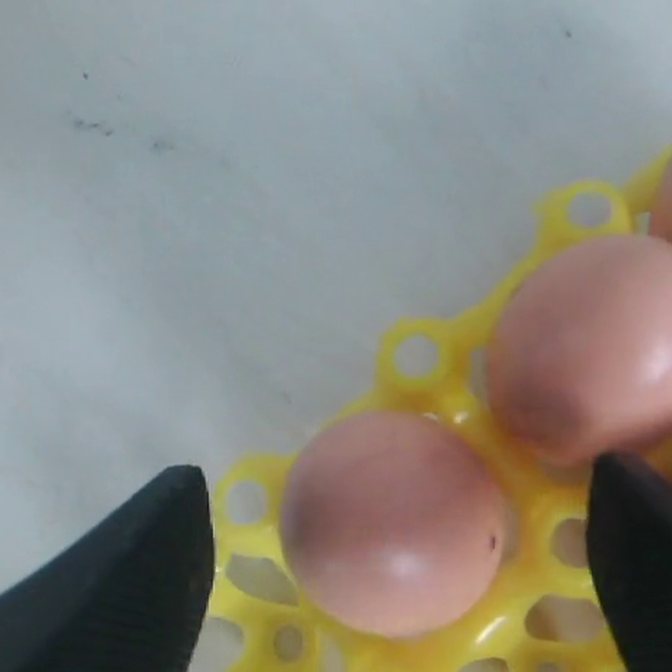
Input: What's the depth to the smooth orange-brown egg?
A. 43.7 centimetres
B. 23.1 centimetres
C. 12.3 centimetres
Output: C.
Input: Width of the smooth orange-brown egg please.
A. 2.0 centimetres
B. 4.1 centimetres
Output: B.
